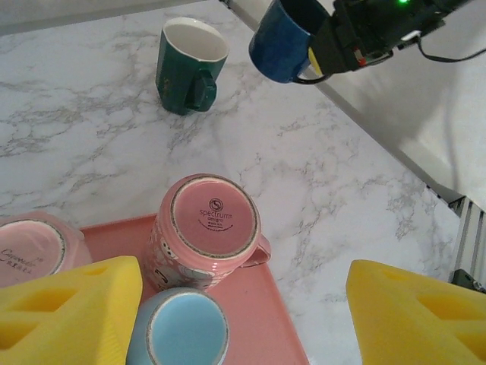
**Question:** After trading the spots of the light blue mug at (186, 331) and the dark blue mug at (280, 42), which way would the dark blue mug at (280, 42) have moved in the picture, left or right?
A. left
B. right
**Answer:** A.

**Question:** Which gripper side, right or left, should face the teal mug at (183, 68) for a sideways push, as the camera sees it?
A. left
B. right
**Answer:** A.

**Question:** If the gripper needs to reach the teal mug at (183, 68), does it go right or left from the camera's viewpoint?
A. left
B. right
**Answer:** A.

